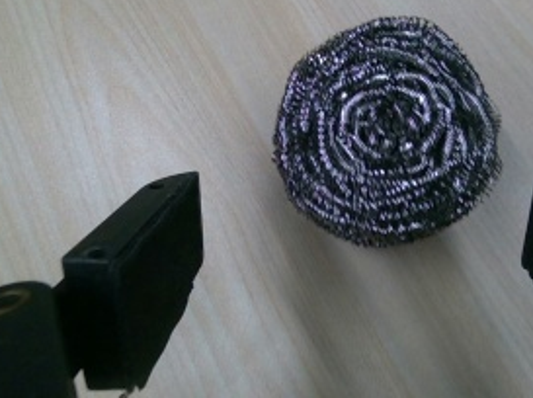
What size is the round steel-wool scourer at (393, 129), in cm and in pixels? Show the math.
Physical size: about 5.4 cm
Endpoints: (286, 183), (484, 84)
Apparent size = sqrt((484 - 286)^2 + (183 - 84)^2) = 221 px
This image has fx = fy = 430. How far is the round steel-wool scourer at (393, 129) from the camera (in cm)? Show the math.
Distance from the camera = focal length * physical size / apparent size = 430 * 5.4 / 221 = 10.5 cm
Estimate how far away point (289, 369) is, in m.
0.129
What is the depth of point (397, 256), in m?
0.133
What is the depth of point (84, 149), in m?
0.146
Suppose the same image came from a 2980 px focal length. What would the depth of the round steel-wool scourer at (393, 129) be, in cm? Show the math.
Distance from the camera = focal length * physical size / apparent size = 2980 * 5.4 / 221 = 72.8 cm
